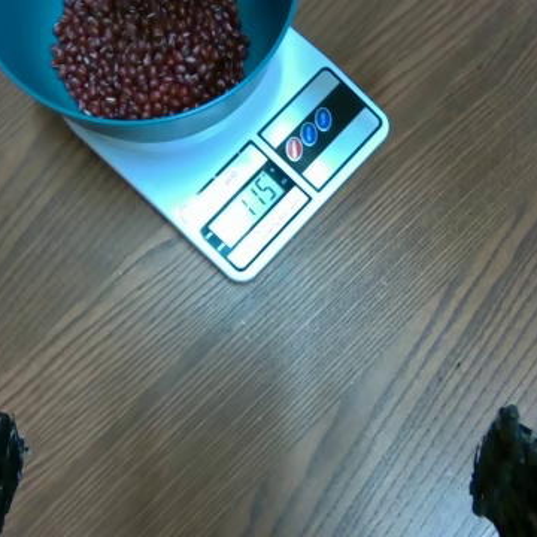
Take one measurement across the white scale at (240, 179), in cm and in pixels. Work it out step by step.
Real span ≈ 15.1 cm
Edges: (156, 207), (309, 44)
Apparent span = √((309 - 156)² + (207 - 44)²) = 224 px
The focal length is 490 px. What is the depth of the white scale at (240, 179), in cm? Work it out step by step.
Distance from the camera = focal length × real span / apparent span = 490 × 15.1 / 224 = 33.0 cm
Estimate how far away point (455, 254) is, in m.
0.329
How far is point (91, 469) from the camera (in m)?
0.302
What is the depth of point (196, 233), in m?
0.308
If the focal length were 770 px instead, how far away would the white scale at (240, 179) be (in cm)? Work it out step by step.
Distance from the camera = focal length × real span / apparent span = 770 × 15.1 / 224 = 51.9 cm
